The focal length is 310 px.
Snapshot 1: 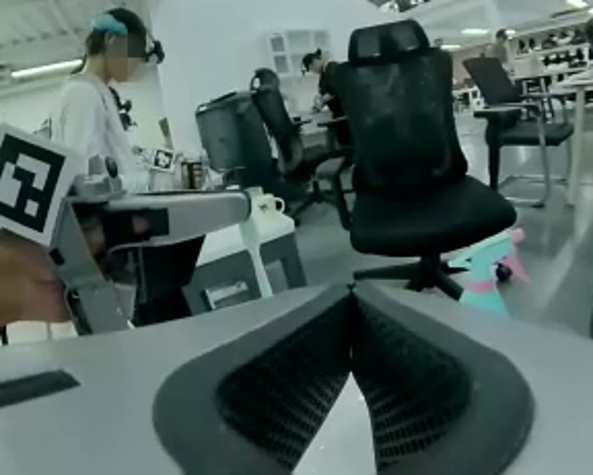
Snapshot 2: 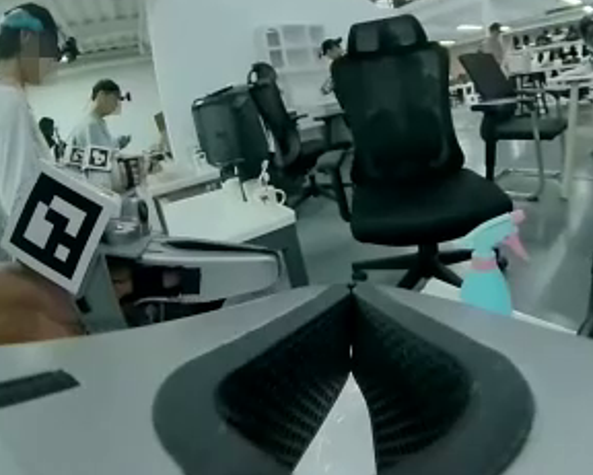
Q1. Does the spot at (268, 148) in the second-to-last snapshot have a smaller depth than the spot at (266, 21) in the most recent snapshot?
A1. Yes.

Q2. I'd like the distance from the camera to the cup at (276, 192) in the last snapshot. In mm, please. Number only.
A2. 1102

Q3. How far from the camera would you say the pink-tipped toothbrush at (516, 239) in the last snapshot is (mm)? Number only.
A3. 341

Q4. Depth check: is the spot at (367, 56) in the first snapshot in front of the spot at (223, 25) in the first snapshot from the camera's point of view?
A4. Yes.

